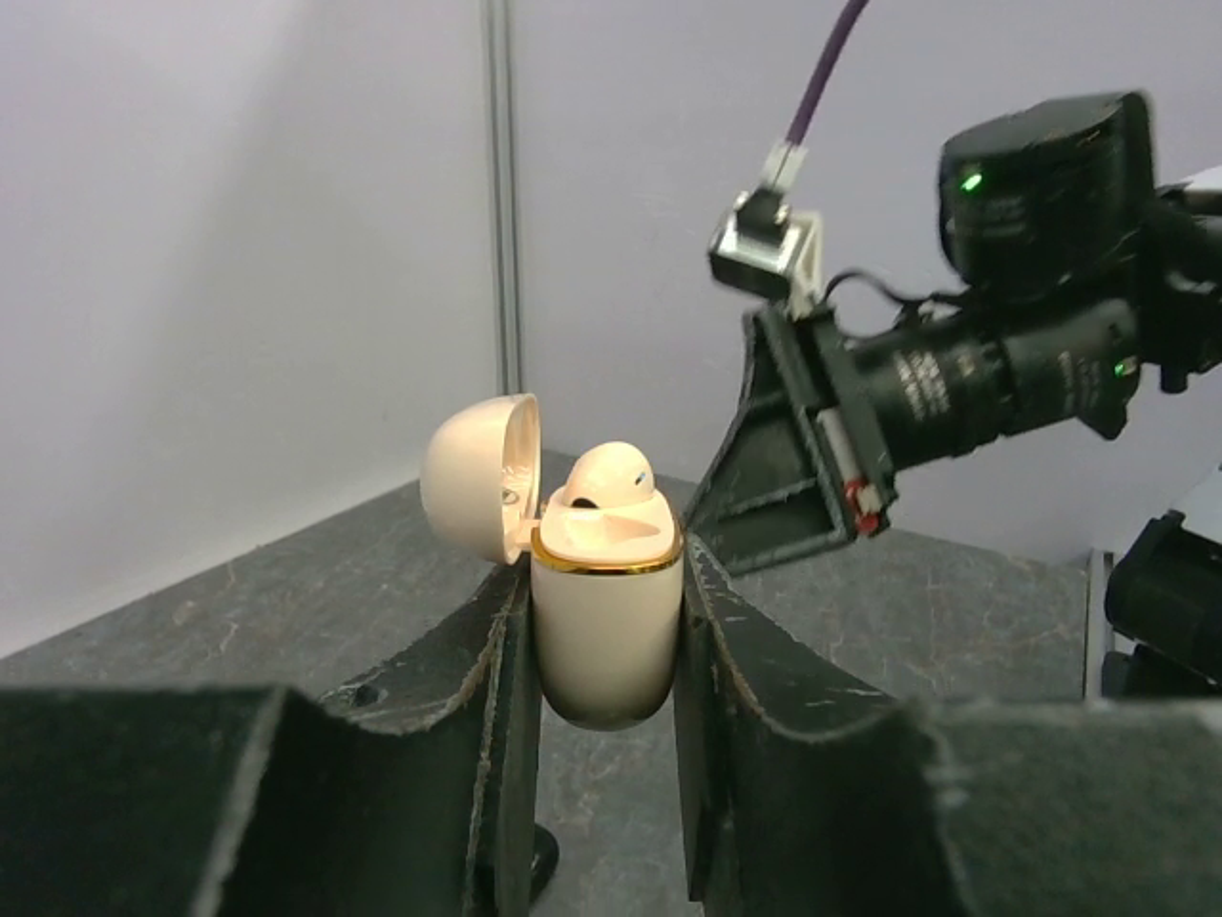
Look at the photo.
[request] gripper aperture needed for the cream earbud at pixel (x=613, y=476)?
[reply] 0.5 in
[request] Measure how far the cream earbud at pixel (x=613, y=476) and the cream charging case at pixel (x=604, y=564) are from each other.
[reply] 0.8 in
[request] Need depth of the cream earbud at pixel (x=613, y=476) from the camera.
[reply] 4.8 in
